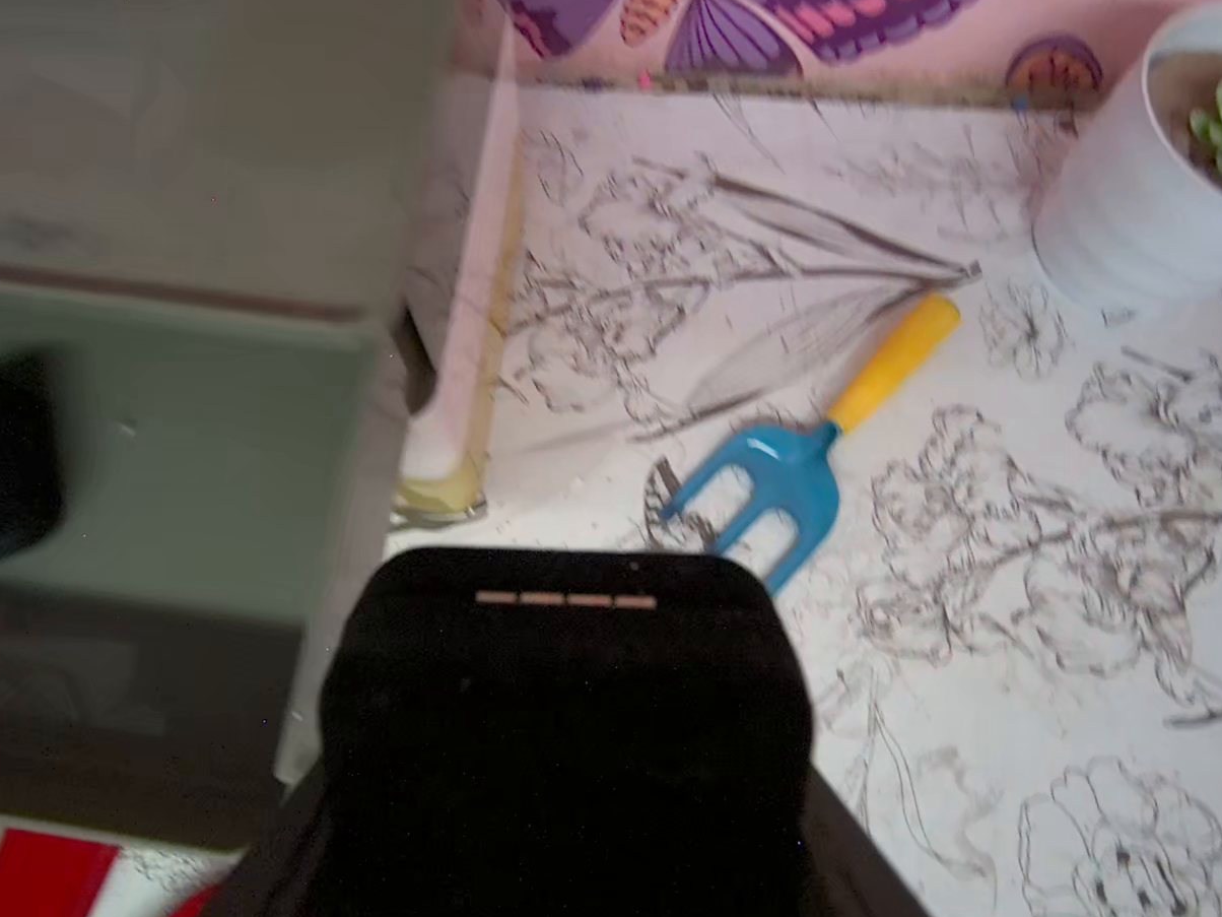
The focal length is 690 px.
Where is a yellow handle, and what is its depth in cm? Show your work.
Location: (933, 319)
Edges: (836, 423), (950, 301)
Apparent size = √((950 − 836)² + (423 − 301)²) = 167 px
Physical size ≈ 9.7 cm
Distance from the camera = focal length × physical size / apparent size = 690 × 9.7 / 167 = 40.1 cm
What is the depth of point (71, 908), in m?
0.307
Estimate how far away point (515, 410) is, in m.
0.398
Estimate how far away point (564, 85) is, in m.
0.482
